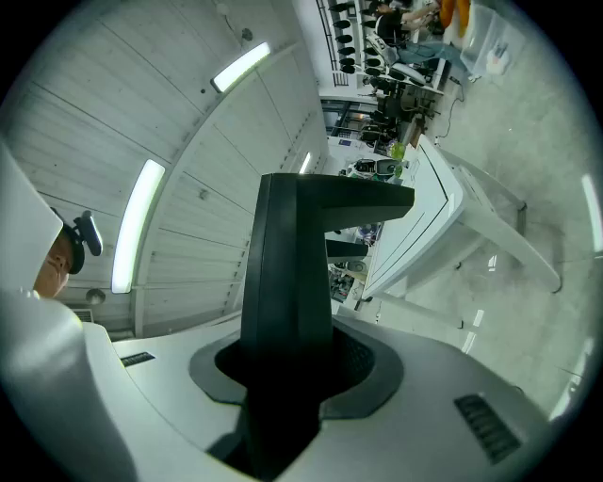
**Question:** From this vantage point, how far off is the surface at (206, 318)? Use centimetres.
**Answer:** roughly 241.4 cm

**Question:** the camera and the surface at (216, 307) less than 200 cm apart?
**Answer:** no

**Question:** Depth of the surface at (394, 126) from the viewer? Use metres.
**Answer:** roughly 3.804 m

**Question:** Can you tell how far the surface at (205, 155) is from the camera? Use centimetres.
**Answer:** roughly 147.4 cm

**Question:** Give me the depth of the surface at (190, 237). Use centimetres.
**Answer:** roughly 171.9 cm

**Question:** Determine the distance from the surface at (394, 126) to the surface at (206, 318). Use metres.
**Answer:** roughly 8.135 m

